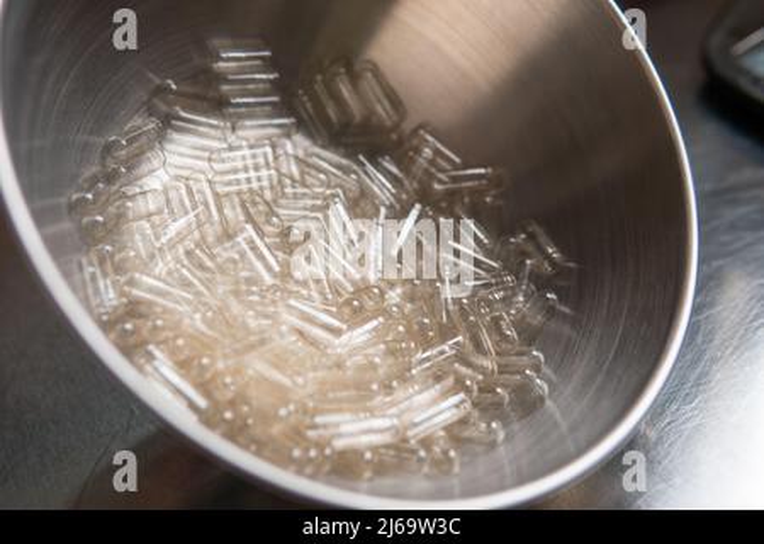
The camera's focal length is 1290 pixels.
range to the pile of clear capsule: 373 mm.
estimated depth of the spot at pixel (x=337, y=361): 370 mm.
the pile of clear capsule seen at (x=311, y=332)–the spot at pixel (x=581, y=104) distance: 111 mm.
